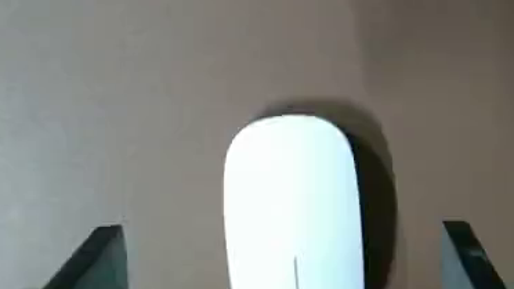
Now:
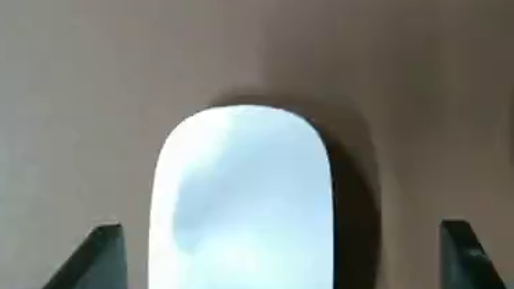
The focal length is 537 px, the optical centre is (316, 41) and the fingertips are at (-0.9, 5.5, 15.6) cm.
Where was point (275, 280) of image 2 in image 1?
[316, 249]
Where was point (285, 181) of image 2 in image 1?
[319, 174]
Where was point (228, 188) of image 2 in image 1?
[280, 180]
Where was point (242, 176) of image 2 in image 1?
[289, 170]
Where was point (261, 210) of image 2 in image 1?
[302, 197]
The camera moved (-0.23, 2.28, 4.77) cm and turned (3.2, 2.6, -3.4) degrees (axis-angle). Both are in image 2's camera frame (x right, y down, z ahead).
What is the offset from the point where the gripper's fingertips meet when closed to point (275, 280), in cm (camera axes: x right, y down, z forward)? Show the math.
Match in image 1: (316, 249)
Lens distortion: small
Corrected for the turn = (316, 249) rotated by (-3.2, -2.6, 3.4) degrees = (278, 284)
Shift in y = 284 − 280 = 4 px, too small to triangulate
Estimated depth ≈ 16.4 cm
Right of the camera = (x − centre x) × depth ÷ focal length = (275 − 316) × 16.4 ÷ 537 = -1.3 cm
Down from the camera = (y − centre y) × depth ÷ focal length = (280 − 41) × 16.4 ÷ 537 = 7.3 cm
Offset = (right, down, depth) − fingertips = (-1.3, 7.3, 16.4) − (-0.9, 5.5, 15.6) = (-0.4, 1.8, 0.8) cm
Between the fingers? no
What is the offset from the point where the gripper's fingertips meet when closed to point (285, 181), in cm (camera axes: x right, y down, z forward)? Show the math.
Match in image 1: (319, 174)
Lens distortion: small
Corrected for the turn = (319, 174) rotated by (-3.2, -2.6, 3.4) degrees = (286, 206)
Shift in y = 206 − 181 = 25 px
Pixels from centre = 206 − 41 = 165 px
Depth = (focal length × move down − pixels from centre × move ahead) ÷ shift = (537 × 2.28 − 165 × 4.77) ÷ 25 = (1224.36 − 787.05) ÷ 25 = 437.31 ÷ 25 = 17.5 cm
Right of the camera = (x − centre x) × depth ÷ focal length = (285 − 316) × 17.5 ÷ 537 = -1.0 cm
Down from the camera = (y − centre y) × depth ÷ focal length = (181 − 41) × 17.5 ÷ 537 = 4.6 cm
Offset = (right, down, depth) − fingertips = (-1.0, 4.6, 17.5) − (-0.9, 5.5, 15.6) = (-0.1, -0.9, 1.9) cm
Between the fingers? no
